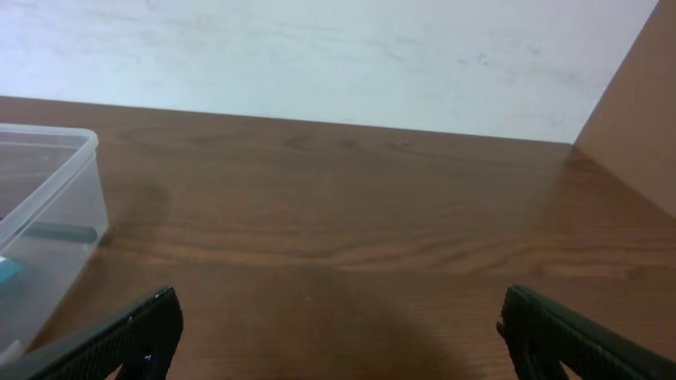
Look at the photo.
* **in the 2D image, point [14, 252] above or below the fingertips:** Above.
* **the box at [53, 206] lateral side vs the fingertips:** Left.
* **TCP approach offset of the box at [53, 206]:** 0.138 metres.
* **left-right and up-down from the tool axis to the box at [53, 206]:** Left by 0.198 metres / down by 0.039 metres.
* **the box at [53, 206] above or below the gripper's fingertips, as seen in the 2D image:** Above.
